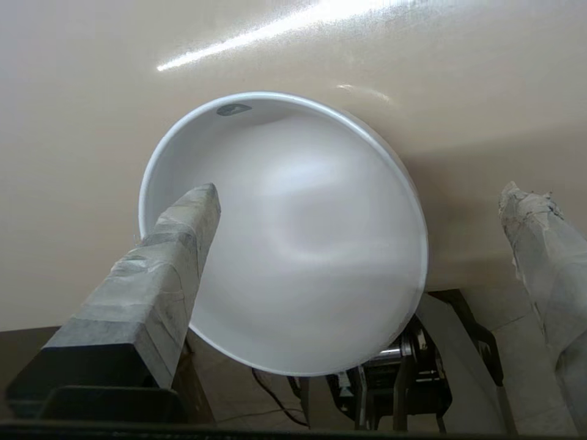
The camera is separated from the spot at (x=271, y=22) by 7.4 inches.
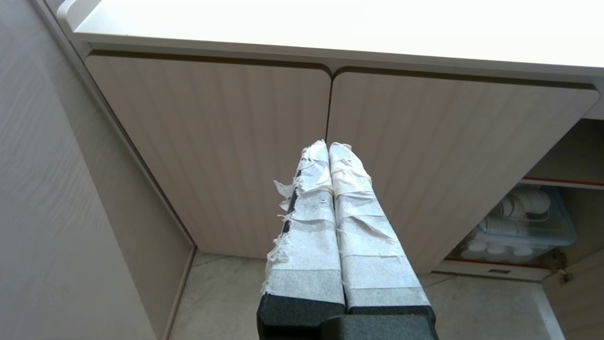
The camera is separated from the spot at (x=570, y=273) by 41.5 inches.
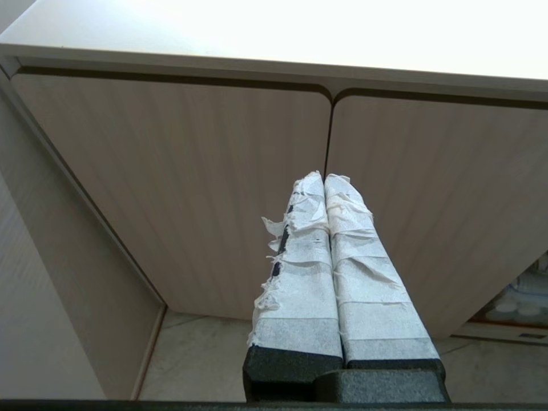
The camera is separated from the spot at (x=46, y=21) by 18.9 inches.
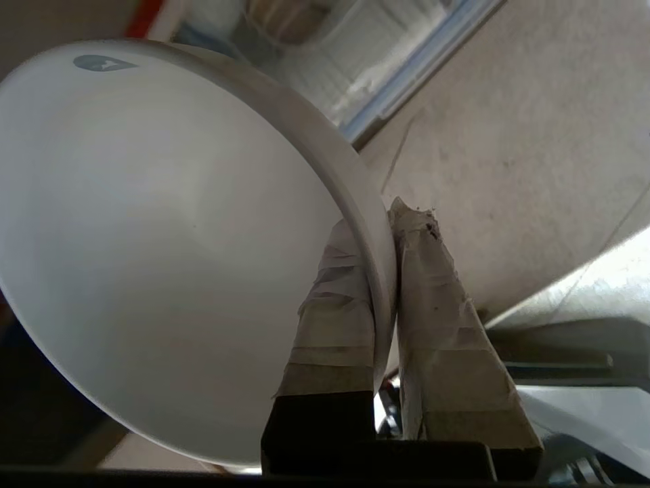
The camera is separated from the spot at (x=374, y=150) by 27.4 inches.
